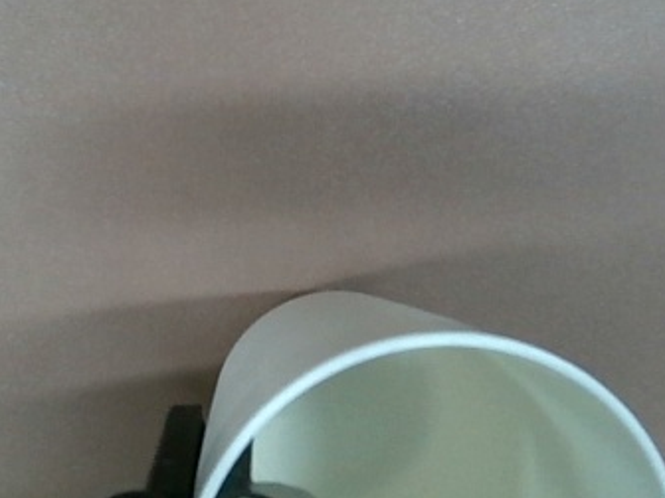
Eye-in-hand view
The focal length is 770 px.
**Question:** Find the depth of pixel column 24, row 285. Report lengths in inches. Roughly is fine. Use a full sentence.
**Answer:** The estimated depth of pixel column 24, row 285 from the camera is 7 inches.

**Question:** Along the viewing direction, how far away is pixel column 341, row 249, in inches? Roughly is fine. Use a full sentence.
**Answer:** From the lens, pixel column 341, row 249 is about 8 inches away.

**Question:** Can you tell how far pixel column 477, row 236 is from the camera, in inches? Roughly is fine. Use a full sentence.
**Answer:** In this image, the depth of pixel column 477, row 236 is roughly 8 inches.

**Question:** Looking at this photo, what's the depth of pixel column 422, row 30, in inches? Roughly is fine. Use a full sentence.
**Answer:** Relative to the camera, pixel column 422, row 30 sits at a depth of 8 inches.

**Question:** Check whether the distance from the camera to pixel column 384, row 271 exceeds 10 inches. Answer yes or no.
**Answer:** No.

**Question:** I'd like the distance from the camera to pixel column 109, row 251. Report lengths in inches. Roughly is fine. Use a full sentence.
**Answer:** The z-distance from the camera to pixel column 109, row 251 is 7 inches.

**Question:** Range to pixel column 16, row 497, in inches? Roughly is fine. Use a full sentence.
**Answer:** The depth of pixel column 16, row 497 is 7 inches.

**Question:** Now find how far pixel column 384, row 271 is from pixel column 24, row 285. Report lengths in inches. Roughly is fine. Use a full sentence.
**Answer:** distance from pixel column 24, row 285 to pixel column 384, row 271 is roughly 4 inches

